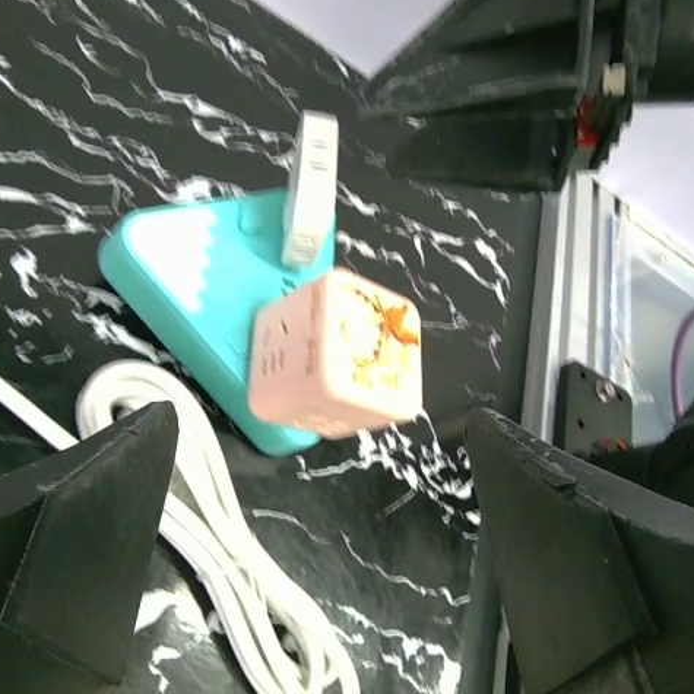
Along where the gripper points, the separation between its tips and the pink cube plug located at column 335, row 358 is 58 mm.
Compared with the fingertips, the white plug located at column 306, row 219 sits off to the side by 9 mm left.
For the fingers to line up with the pink cube plug located at column 335, row 358, the hand should shift 4 mm right.
